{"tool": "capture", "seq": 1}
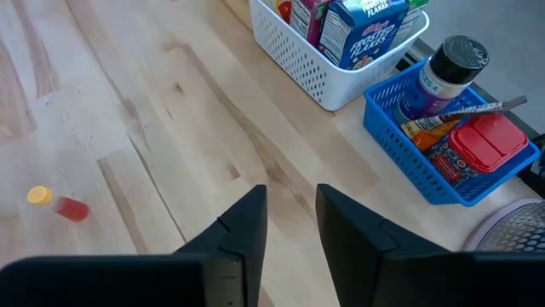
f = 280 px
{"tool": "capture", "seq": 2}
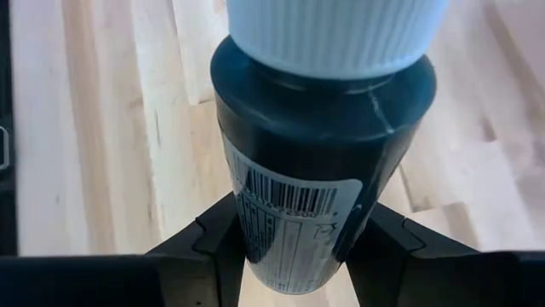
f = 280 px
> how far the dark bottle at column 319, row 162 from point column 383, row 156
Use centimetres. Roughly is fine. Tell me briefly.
approx 1 centimeter
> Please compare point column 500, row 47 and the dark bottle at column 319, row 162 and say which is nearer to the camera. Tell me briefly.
The dark bottle at column 319, row 162, it seems.
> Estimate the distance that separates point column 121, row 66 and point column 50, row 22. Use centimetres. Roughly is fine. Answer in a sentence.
My estimate is 11 centimeters.
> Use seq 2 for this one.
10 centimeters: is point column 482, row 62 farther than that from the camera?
yes
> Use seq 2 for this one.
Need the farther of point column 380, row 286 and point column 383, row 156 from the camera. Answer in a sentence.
I think point column 380, row 286.
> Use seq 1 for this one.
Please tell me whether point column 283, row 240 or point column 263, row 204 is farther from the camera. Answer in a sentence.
Point column 283, row 240 is the more distant one.
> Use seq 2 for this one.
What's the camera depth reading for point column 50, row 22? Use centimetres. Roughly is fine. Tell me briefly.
30 centimeters or so.
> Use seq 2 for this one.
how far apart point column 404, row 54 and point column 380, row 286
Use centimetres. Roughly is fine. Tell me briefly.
~6 centimeters
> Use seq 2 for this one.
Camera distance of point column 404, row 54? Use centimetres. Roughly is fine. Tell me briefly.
Close to 4 centimeters.
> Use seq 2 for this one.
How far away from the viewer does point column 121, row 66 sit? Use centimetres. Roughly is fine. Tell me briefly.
About 29 centimeters.
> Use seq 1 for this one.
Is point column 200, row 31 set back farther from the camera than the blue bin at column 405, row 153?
yes
